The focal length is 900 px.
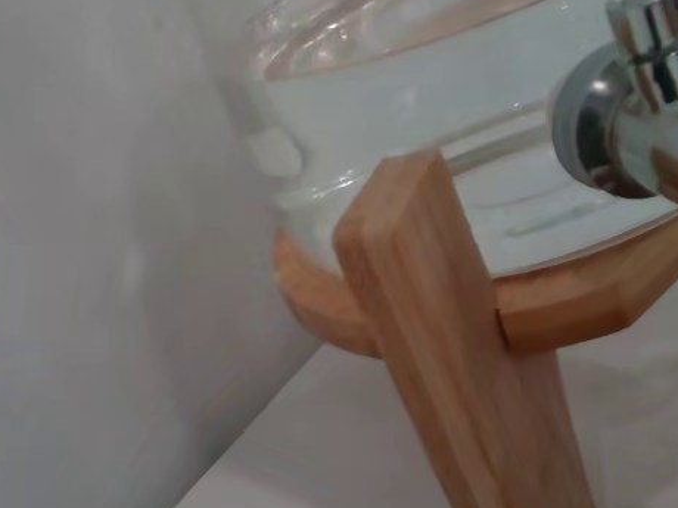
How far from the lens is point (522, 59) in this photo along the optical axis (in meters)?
0.18

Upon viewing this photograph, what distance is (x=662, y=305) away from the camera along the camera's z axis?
0.35 m

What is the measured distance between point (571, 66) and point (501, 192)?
0.03 meters

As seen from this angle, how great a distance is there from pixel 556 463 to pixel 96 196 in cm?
19.6

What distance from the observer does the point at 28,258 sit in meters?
0.31

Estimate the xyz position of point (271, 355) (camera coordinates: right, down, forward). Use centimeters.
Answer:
(-3.0, 4.6, 40.7)

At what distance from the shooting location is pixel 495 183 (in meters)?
0.20

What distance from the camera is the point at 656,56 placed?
0.509 ft

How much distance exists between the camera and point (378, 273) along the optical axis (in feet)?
0.55

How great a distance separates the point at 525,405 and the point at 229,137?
214mm

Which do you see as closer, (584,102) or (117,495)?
(584,102)

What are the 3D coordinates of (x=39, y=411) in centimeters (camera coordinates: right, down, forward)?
(-10.6, 5.6, 32.0)

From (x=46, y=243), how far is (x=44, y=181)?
22mm

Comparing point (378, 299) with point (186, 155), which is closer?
point (378, 299)

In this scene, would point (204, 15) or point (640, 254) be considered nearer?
point (640, 254)

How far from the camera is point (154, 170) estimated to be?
353 mm

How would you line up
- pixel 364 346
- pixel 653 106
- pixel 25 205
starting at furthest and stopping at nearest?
pixel 25 205
pixel 364 346
pixel 653 106

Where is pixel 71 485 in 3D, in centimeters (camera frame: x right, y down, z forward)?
(-9.7, 8.4, 33.1)

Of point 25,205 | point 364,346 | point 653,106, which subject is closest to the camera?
point 653,106

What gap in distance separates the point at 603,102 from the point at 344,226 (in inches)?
2.22

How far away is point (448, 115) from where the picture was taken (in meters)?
0.19

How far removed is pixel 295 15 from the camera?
26.2 centimetres

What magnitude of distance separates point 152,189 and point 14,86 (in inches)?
2.67
